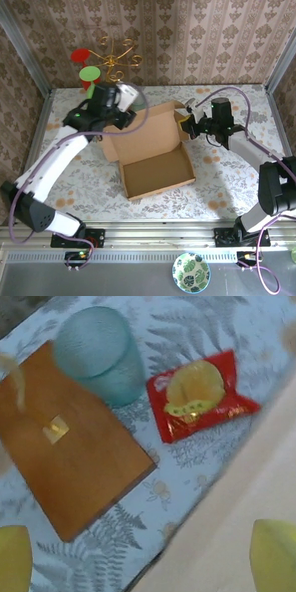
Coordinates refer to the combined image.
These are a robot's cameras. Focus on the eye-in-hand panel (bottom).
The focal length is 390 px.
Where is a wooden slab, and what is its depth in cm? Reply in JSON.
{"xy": [65, 450], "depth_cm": 41.8}
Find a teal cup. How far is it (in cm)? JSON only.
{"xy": [100, 355], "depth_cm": 35.1}
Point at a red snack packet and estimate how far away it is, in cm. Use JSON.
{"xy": [199, 395], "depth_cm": 38.4}
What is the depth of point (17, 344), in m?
0.520
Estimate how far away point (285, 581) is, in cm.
7.3
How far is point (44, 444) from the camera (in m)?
0.429
